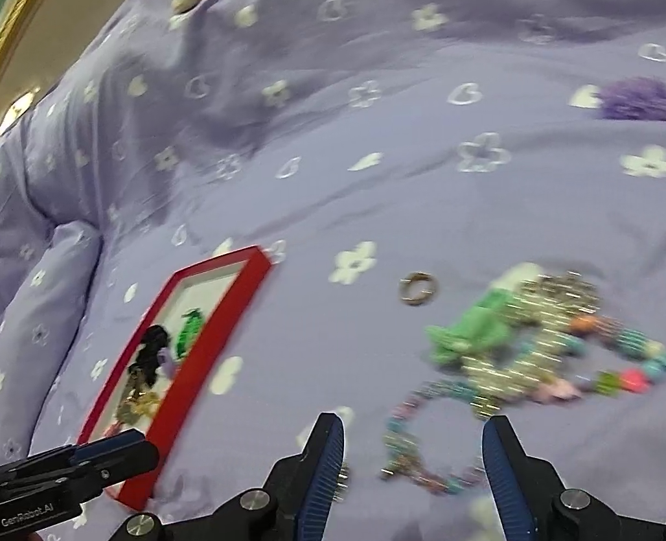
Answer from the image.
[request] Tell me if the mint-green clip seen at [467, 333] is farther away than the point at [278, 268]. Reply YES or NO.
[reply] NO
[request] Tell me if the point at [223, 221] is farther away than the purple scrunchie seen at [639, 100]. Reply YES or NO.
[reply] YES
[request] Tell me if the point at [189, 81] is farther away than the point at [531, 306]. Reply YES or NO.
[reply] YES
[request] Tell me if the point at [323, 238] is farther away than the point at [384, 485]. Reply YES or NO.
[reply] YES
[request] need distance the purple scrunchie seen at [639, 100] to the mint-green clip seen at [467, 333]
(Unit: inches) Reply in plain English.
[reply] Best guess: 9.8 inches.
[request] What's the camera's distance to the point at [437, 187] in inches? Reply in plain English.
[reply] Roughly 12.9 inches from the viewpoint.
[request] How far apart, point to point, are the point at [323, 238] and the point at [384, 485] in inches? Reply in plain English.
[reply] Looks like 10.0 inches.
